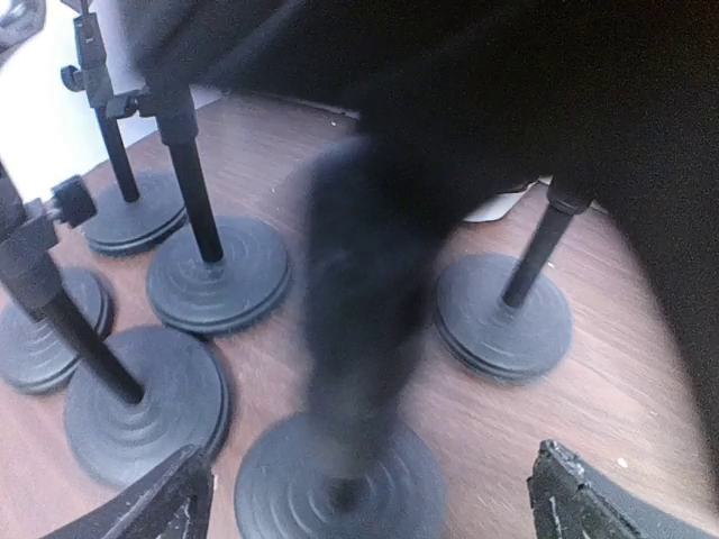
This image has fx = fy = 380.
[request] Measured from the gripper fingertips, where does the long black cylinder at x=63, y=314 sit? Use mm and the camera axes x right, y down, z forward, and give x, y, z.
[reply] -126, -35, 30
